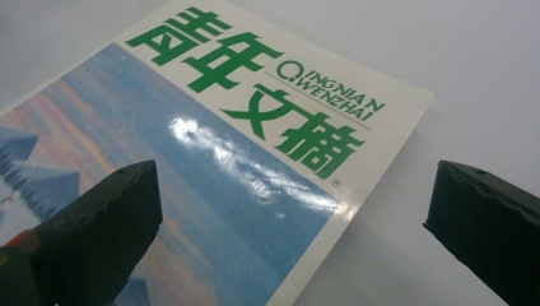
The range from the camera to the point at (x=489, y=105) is 16.1cm.
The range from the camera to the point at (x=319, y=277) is 11.2cm.
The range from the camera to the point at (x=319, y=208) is 12.1cm.
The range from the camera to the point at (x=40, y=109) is 15.6cm.
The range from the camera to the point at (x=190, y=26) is 18.7cm.
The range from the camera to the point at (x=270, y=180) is 12.8cm.
